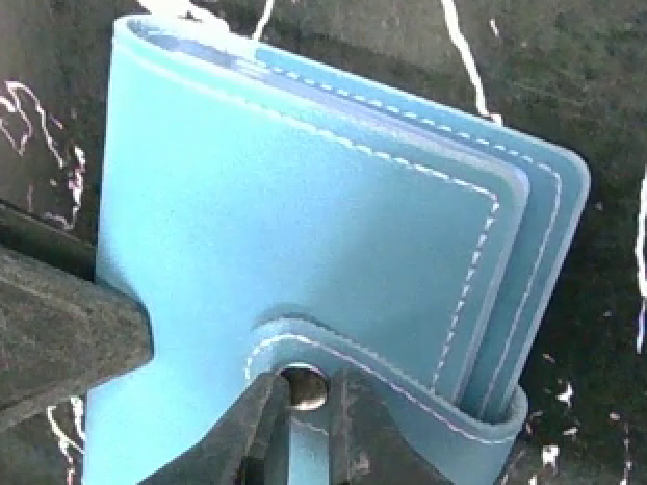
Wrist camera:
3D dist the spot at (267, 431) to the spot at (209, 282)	3.9 cm.
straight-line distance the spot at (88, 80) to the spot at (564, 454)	11.2 cm.
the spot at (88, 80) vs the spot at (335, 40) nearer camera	The spot at (335, 40).
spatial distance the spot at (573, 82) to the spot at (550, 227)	2.2 cm.
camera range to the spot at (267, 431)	12.1 cm.
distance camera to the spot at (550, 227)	13.0 cm.
